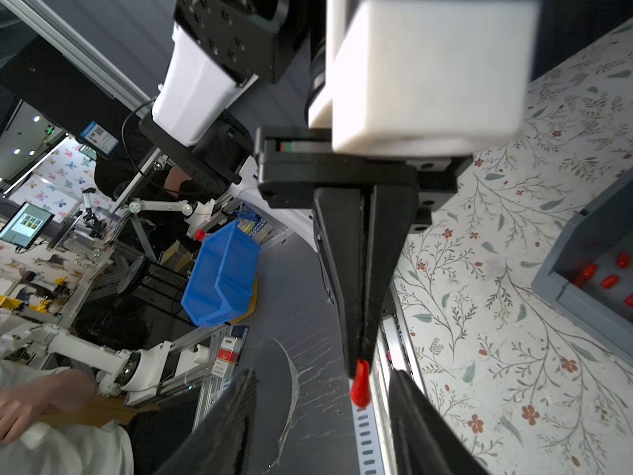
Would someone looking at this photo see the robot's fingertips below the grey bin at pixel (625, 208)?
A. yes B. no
A
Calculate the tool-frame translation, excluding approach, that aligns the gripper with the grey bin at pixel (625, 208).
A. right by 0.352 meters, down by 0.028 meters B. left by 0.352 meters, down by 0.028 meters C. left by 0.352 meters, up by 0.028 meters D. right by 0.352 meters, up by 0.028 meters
A
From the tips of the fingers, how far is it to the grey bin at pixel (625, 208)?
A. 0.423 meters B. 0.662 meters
A
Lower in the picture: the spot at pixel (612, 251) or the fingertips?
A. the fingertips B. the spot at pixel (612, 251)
A
